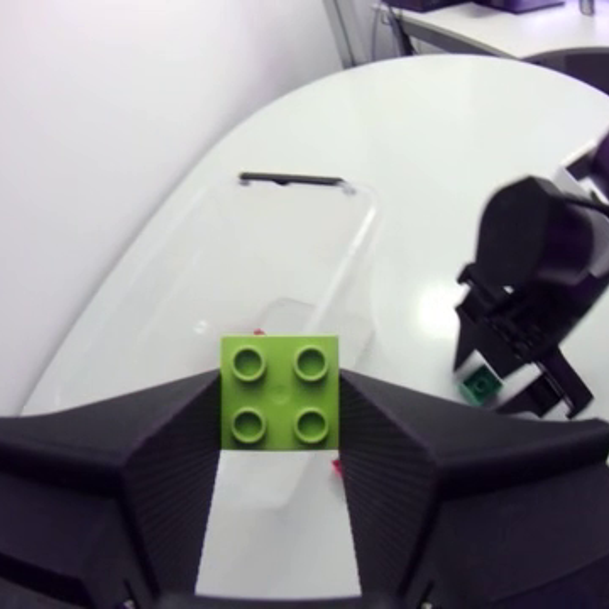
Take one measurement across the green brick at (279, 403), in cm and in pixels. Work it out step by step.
True size ≈ 3.1 cm
Edge pixels: (279, 335), (279, 449)
Apparent size = 449 - 335 = 114 px
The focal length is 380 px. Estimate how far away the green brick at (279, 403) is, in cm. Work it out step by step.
Distance = focal length · true size / apparent size = 380 · 3.1 / 114 = 10.3 cm
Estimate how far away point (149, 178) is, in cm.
70.4
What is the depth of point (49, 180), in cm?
52.8
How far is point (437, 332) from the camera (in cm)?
38.3
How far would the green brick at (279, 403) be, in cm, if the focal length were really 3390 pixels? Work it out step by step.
Distance = focal length · true size / apparent size = 3390 · 3.1 / 114 = 92.2 cm
